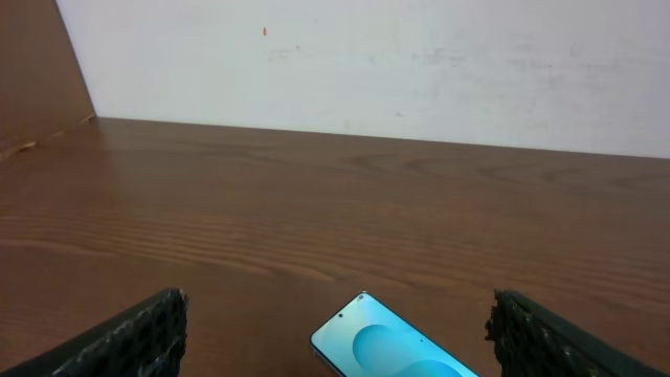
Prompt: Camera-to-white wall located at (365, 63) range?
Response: 55.5 cm, roughly.

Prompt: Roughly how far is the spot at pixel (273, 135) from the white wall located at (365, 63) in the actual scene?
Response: Close to 20.2 cm.

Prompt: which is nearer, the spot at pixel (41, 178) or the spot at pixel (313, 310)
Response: Pretty sure it's the spot at pixel (313, 310).

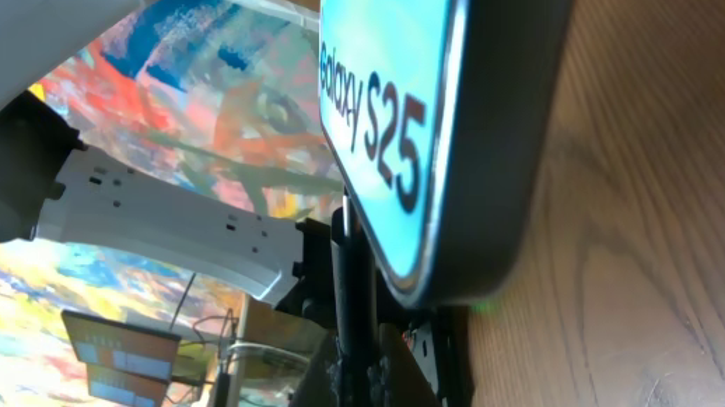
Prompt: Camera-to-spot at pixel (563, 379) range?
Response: 30.7 cm, roughly.

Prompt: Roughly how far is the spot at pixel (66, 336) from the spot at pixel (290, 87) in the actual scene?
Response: Close to 180.7 cm.

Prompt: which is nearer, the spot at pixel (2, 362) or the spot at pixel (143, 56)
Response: Pretty sure it's the spot at pixel (143, 56).

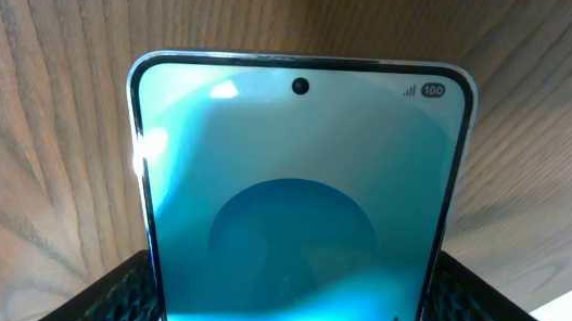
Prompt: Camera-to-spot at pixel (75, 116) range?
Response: 14.1 cm, roughly.

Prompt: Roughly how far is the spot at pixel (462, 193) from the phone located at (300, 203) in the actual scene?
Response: Close to 18.3 cm.

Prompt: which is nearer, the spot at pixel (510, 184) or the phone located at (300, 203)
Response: Pretty sure it's the phone located at (300, 203).

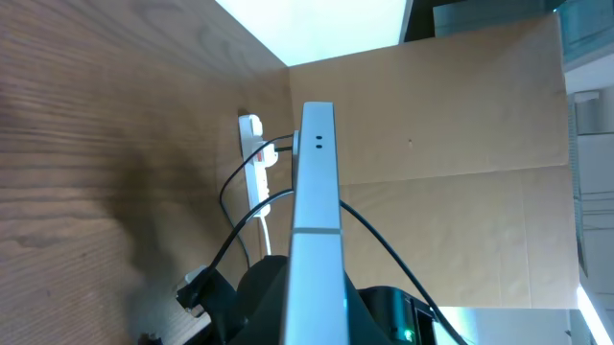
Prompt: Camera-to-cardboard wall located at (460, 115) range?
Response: 90.0 cm, roughly.

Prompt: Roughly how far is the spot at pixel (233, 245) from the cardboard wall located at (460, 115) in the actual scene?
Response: Close to 73.4 cm.

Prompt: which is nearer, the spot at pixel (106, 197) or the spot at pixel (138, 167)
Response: Pretty sure it's the spot at pixel (106, 197).

